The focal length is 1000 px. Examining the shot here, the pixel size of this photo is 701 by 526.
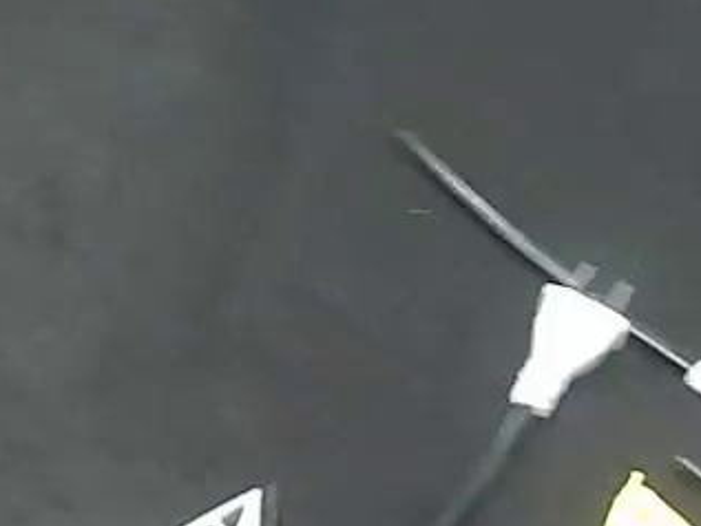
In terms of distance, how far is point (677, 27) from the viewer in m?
0.41

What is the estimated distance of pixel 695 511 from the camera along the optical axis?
0.876 ft

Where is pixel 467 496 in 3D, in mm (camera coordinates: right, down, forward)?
(31, 61, 261)

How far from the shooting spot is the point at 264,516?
0.385ft

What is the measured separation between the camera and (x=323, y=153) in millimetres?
340

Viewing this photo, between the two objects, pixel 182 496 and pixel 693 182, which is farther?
pixel 693 182

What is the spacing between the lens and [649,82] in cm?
38.4

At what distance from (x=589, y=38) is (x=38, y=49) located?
0.20 metres

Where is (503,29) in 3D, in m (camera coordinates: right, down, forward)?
(0.058, -0.089, 0.396)

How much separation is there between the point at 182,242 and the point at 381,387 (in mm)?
78

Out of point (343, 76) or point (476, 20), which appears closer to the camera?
point (343, 76)

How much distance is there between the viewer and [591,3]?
16.26 inches

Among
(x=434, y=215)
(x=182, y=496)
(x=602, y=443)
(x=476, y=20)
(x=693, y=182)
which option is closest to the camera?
(x=182, y=496)

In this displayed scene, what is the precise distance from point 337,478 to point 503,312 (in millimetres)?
78

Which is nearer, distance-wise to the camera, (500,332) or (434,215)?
(500,332)

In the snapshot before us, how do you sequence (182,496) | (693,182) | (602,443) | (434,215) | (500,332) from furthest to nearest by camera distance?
(693,182) → (434,215) → (500,332) → (602,443) → (182,496)

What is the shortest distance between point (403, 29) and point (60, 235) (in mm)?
158

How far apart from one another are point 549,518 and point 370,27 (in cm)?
20.5

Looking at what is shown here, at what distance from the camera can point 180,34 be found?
0.37m

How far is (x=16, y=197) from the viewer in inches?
12.28

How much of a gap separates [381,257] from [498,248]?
3.8 cm

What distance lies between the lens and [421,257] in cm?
31.5

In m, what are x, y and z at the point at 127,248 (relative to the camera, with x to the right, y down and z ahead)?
(-0.068, -0.004, 0.304)
